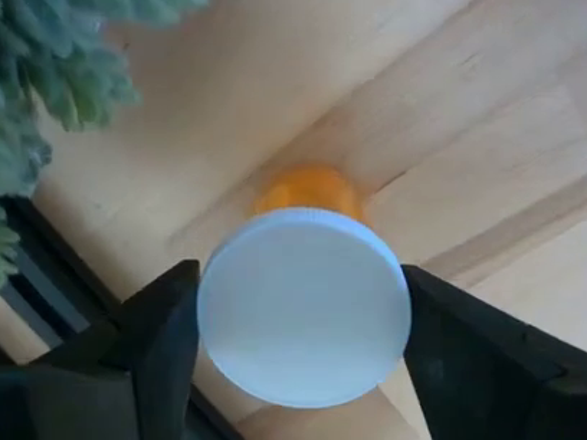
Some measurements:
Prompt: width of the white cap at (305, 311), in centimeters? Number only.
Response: 4.0

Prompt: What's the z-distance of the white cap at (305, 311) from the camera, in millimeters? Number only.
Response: 89

